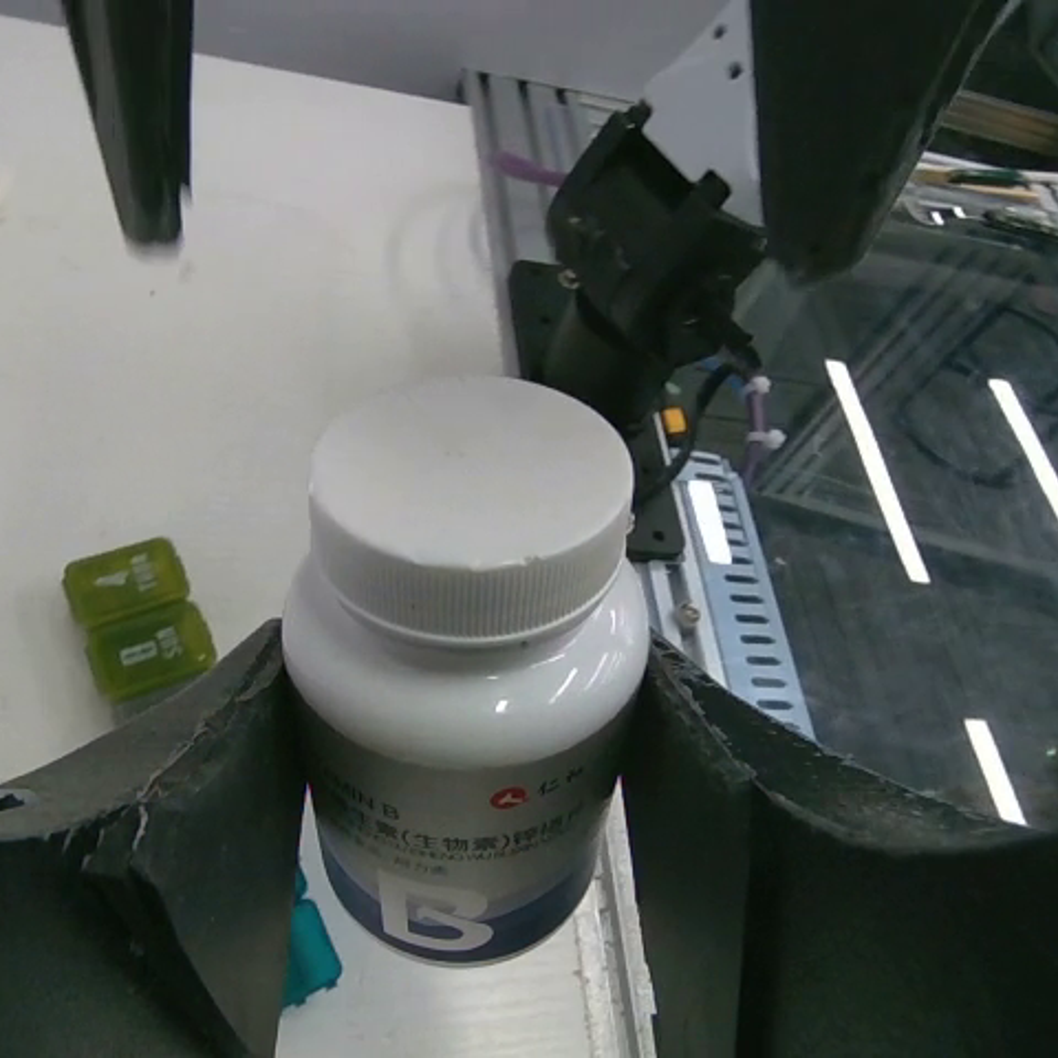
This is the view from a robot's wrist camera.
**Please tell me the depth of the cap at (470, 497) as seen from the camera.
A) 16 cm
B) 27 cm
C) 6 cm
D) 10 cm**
D) 10 cm

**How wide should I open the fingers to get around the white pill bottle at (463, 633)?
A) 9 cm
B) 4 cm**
B) 4 cm

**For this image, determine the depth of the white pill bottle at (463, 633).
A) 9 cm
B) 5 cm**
A) 9 cm

